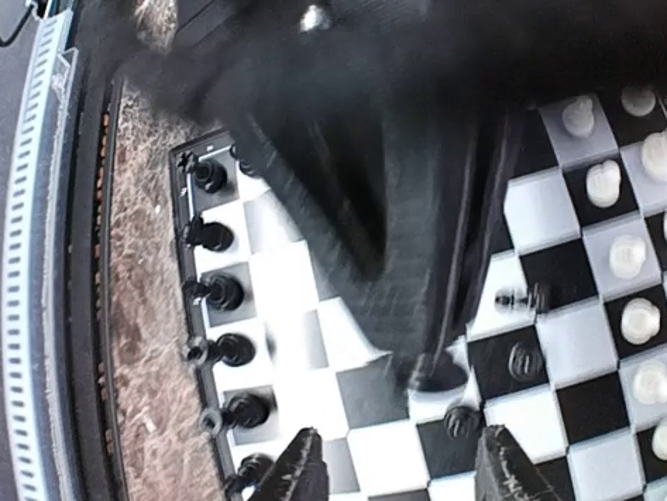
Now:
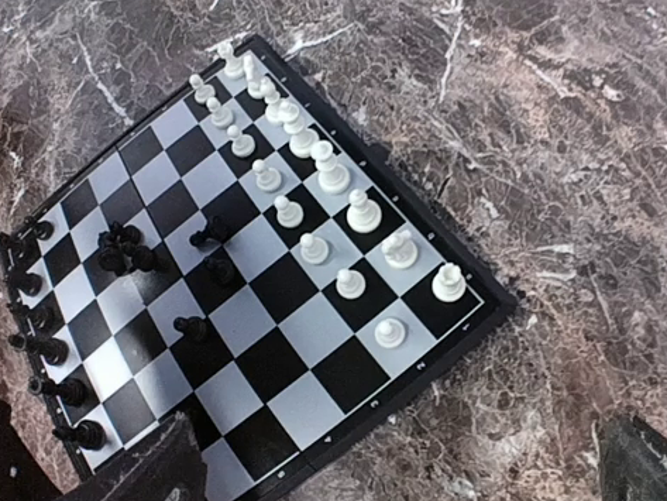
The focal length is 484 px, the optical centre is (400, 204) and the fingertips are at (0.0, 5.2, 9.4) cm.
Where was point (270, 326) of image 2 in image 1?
[557, 446]
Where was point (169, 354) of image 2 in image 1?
[411, 429]
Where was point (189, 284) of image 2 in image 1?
[470, 353]
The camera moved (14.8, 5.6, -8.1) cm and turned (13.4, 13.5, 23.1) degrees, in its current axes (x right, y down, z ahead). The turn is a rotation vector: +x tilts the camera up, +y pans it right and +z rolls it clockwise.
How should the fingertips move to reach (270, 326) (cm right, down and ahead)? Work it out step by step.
Match in image 1: (557, 446)
Lens distortion: too large to triangulate
Estimated depth: about 26.0 cm
Right of the camera: about -7.3 cm
Down from the camera: about 6.9 cm
From the fingertips = (right, down, depth) - fingertips = (-7.3, 6.9, 26.0) - (0.0, 5.2, 9.4) = (-7.3, 1.7, 16.6) cm
Would closing now pinch that exact spot? no
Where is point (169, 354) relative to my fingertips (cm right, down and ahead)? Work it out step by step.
Match in image 1: (411, 429)
Lens distortion: too large to triangulate
Estimated depth: about 25.7 cm
Right of the camera: about -13.7 cm
Down from the camera: about 9.0 cm
From the fingertips = (right, down, depth) - fingertips = (-13.7, 9.0, 25.7) - (0.0, 5.2, 9.4) = (-13.7, 3.8, 16.3) cm
Would closing now pinch that exact spot? no
